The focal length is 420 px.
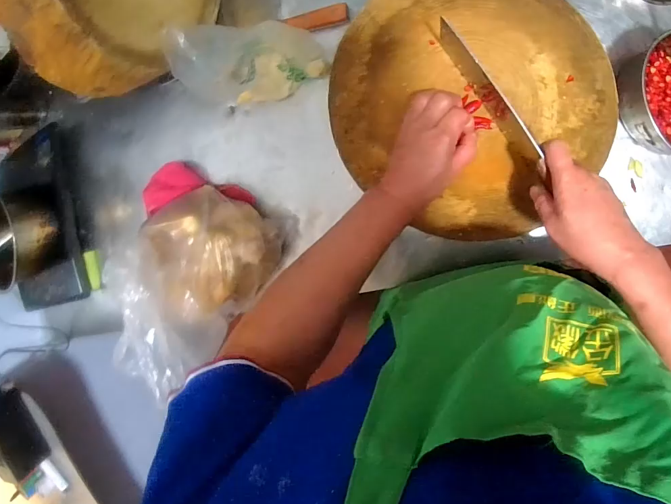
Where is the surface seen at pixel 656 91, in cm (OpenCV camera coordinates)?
(43.0, -24.1, 42.3)

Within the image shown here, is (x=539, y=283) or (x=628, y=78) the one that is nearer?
(x=539, y=283)

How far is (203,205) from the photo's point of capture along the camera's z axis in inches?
22.59

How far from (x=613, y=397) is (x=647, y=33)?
1.854ft

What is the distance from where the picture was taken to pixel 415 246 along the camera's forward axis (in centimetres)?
60.7

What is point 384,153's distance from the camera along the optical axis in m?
0.506

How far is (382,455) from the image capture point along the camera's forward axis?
0.625ft

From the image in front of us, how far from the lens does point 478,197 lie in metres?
0.490

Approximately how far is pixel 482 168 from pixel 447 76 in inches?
4.85

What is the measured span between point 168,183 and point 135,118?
0.175 m

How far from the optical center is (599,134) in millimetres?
426

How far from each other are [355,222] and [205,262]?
9.61 inches

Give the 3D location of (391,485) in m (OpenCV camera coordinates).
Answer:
(0.023, 0.112, 0.177)

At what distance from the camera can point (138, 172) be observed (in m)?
0.702

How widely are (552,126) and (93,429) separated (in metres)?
1.092

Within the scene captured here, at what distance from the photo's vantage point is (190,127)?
64.6 centimetres

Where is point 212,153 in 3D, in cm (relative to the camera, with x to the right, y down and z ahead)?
(-20.4, -16.0, 64.9)

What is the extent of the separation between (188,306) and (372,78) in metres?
0.375

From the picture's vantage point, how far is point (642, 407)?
0.588ft
